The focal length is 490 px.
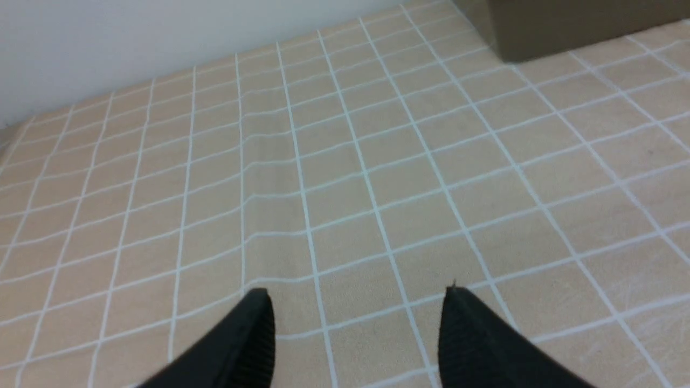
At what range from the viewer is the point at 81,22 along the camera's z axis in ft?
1.662

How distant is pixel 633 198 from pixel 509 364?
0.845 ft

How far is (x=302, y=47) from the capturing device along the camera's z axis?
52.3cm

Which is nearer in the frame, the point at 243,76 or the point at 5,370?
the point at 5,370

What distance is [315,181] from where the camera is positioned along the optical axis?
14.16 inches

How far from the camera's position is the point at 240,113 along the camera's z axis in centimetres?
45.0

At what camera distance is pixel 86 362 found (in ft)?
0.937

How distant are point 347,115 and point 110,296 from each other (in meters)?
0.226

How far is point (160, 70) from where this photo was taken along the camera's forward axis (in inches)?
21.96

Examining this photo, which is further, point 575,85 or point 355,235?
point 575,85

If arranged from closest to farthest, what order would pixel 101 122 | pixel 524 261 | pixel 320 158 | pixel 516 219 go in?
pixel 524 261
pixel 516 219
pixel 320 158
pixel 101 122

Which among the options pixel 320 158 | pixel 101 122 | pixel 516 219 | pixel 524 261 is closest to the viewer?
pixel 524 261

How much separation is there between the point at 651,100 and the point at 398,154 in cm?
18.5

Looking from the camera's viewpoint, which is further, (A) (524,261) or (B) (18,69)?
(B) (18,69)

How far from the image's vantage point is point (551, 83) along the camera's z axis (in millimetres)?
388

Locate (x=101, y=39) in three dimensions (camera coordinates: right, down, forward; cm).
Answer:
(-26.2, -17.2, 52.3)

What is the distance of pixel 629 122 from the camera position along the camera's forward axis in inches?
13.36

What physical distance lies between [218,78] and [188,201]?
0.189 metres

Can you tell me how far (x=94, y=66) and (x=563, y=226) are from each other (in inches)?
19.90

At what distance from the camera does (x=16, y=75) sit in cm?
53.1

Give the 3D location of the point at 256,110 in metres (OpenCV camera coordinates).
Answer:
(-0.083, -0.082, 0.448)

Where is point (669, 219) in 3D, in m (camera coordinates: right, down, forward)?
(0.183, 0.011, 0.277)

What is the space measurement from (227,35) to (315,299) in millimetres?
374
